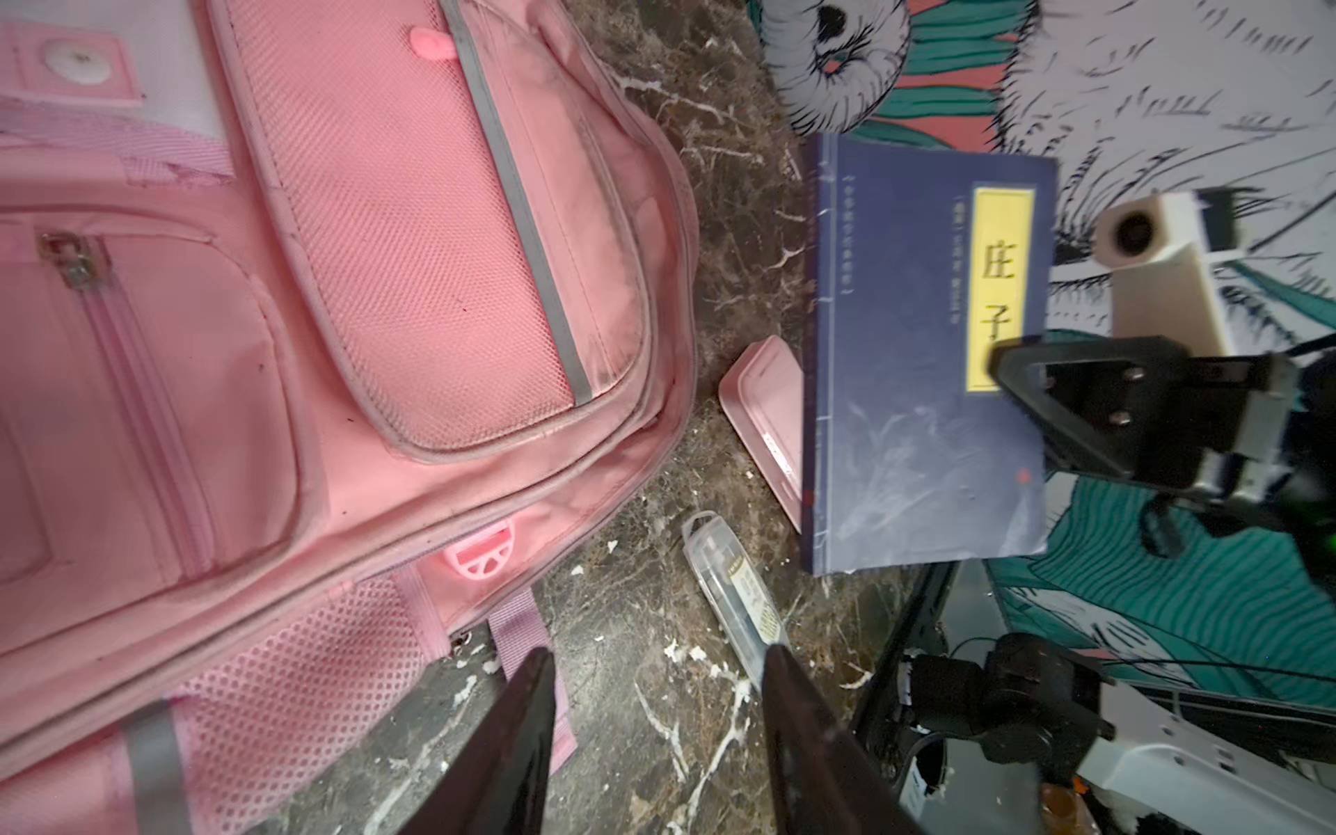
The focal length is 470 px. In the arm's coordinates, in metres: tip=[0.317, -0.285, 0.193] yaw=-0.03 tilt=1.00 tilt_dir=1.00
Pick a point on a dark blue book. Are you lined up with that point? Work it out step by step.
Dark blue book: pixel (929, 248)
Going straight down, the gripper lands at: (443, 626)
Offset right in the picture ≈ 0.151 m
Offset up in the picture ≈ 0.154 m
Picture right, in the arm's axes = (cos(yaw), sin(yaw)) = (cos(-0.03), sin(-0.03)) = (1.000, -0.030)
Picture up, in the arm's axes = (-sin(yaw), cos(yaw)) = (0.030, 1.000)
Move = offset right × picture right + offset up × picture up = 0.151 × (1.000, -0.030) + 0.154 × (0.030, 1.000) = (0.156, 0.149) m
Target = tip + move = (0.317, -0.285) + (0.156, 0.149) = (0.473, -0.136) m
Distance to move = √(0.156² + 0.149²) = 0.216 m
Lined up (within 0.02 m)? 0.216 ≥ 0.02, so no
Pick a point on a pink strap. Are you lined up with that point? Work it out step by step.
Pink strap: pixel (517, 621)
Going straight down, the gripper lands at: (443, 626)
Offset right in the picture ≈ 0.048 m
Offset up in the picture ≈ -0.002 m
Picture right, in the arm's axes = (cos(yaw), sin(yaw)) = (cos(-0.03), sin(-0.03)) = (1.000, -0.030)
Picture up, in the arm's axes = (-sin(yaw), cos(yaw)) = (0.030, 1.000)
Move = offset right × picture right + offset up × picture up = 0.048 × (1.000, -0.030) + (-0.002) × (0.030, 1.000) = (0.048, -0.003) m
Target = tip + move = (0.317, -0.285) + (0.048, -0.003) = (0.365, -0.288) m
Distance to move = √(0.048² + (-0.003)²) = 0.048 m
Lined up (within 0.02 m)? 0.048 ≥ 0.02, so no
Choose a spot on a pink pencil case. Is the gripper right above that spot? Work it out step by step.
Pink pencil case: pixel (762, 380)
Going straight down, the gripper lands at: (443, 626)
Offset right in the picture ≈ 0.233 m
Offset up in the picture ≈ 0.163 m
Picture right, in the arm's axes = (cos(yaw), sin(yaw)) = (cos(-0.03), sin(-0.03)) = (1.000, -0.030)
Picture up, in the arm's axes = (-sin(yaw), cos(yaw)) = (0.030, 1.000)
Move = offset right × picture right + offset up × picture up = 0.233 × (1.000, -0.030) + 0.163 × (0.030, 1.000) = (0.238, 0.156) m
Target = tip + move = (0.317, -0.285) + (0.238, 0.156) = (0.555, -0.129) m
Distance to move = √(0.238² + 0.156²) = 0.285 m
Lined up (within 0.02 m)? 0.285 ≥ 0.02, so no
